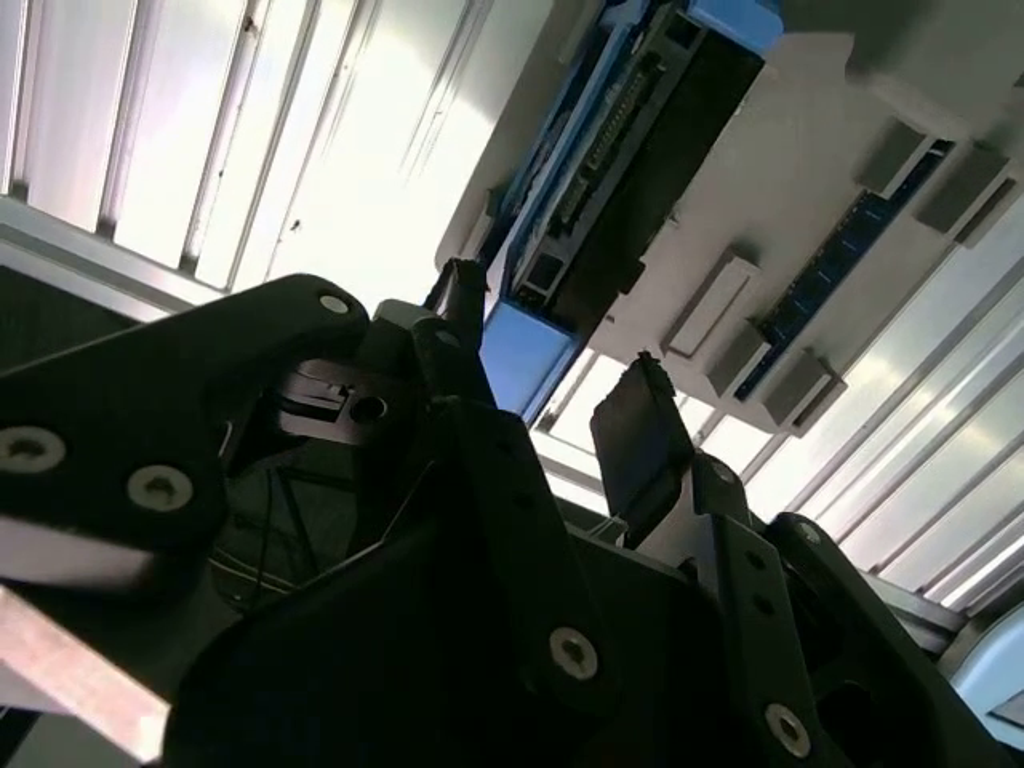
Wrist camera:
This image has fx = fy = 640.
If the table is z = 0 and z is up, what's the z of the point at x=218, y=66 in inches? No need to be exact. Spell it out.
Zero inches

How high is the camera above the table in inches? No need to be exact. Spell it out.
Twelve inches

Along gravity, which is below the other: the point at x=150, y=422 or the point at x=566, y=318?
The point at x=566, y=318

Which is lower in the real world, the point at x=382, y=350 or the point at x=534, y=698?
The point at x=382, y=350

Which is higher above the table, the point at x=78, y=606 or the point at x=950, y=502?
The point at x=78, y=606

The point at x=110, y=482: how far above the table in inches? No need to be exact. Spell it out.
Ten inches

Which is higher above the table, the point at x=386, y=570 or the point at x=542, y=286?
The point at x=386, y=570

